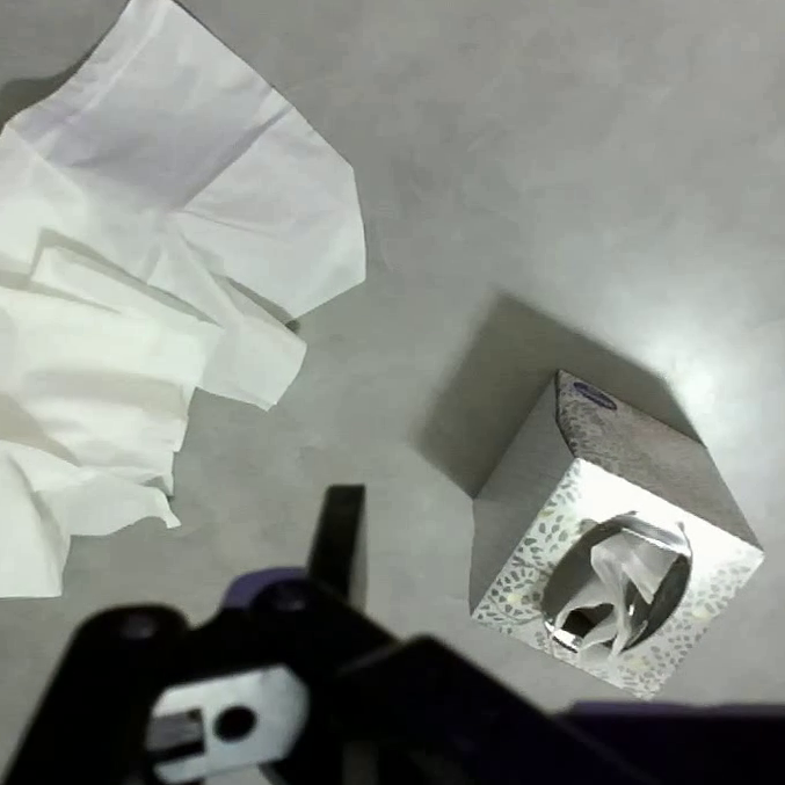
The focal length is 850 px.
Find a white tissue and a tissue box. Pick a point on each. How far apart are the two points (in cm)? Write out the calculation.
White tissue: pixel (75, 245), depth ≈ 48.8 cm
Tissue box: pixel (596, 465), depth ≈ 41.4 cm
Difference across the image ≈ 31.1 cm
Depth difference = 48.8 − 41.4 = 7.4 cm
Total distance = √(difference across the image² + depth difference²) = √(31.1² + 7.4²) = 32.0 cm
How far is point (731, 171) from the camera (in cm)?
48.1
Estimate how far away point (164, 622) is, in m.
0.108
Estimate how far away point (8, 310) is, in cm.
48.3
